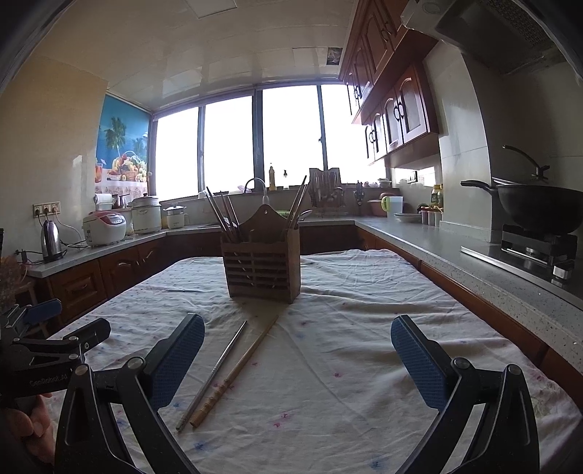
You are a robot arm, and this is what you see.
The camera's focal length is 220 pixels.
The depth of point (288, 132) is 1.9m.
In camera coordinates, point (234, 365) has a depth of 0.2m.
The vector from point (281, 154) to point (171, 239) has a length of 1.2m.
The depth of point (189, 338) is 0.1m.
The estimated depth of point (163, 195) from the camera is 2.1m.
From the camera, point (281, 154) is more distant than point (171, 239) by 0.5m.
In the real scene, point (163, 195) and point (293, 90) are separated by 1.8m, point to point.
